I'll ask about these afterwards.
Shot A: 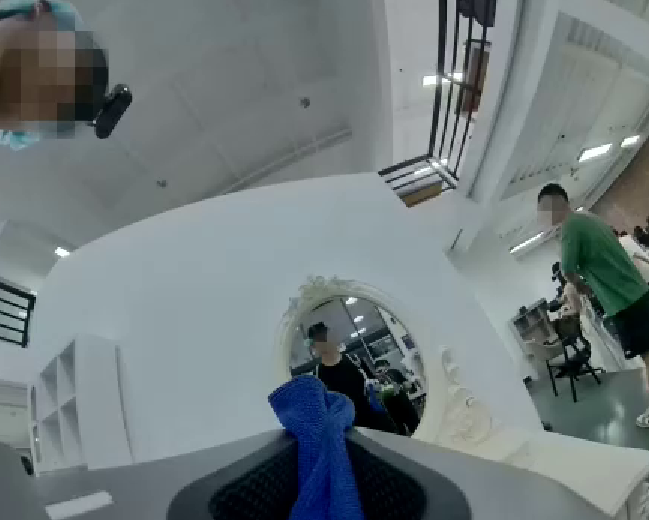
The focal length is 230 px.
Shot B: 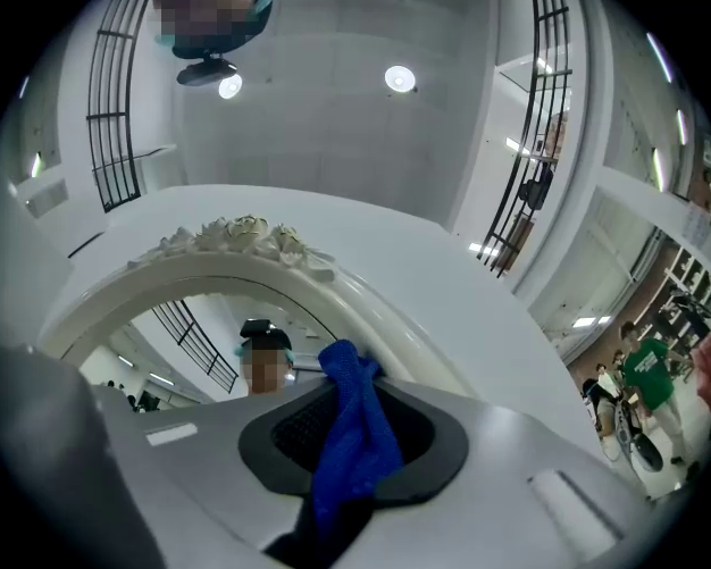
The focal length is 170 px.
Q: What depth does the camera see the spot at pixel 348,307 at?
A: 131mm
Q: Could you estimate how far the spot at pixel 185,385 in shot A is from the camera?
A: 756mm
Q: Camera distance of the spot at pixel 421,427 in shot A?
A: 530mm
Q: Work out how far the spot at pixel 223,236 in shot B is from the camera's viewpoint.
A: 185mm
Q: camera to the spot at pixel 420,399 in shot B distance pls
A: 73mm
